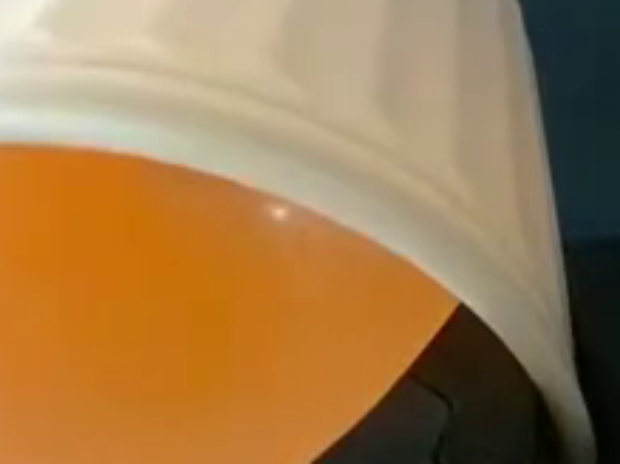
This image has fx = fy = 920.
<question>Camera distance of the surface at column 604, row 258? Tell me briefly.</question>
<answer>Looks like 23.5 centimetres.</answer>
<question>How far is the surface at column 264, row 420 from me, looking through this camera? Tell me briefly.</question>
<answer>Around 13.8 centimetres.</answer>
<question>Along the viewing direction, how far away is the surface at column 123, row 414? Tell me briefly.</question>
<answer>It's 13.9 centimetres away.</answer>
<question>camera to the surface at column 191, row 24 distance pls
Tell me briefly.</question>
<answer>Looks like 8.3 centimetres.</answer>
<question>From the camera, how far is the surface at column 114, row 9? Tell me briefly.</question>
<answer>8.4 centimetres, roughly.</answer>
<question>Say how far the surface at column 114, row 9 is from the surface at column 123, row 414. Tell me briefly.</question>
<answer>I'd say 7.1 centimetres.</answer>
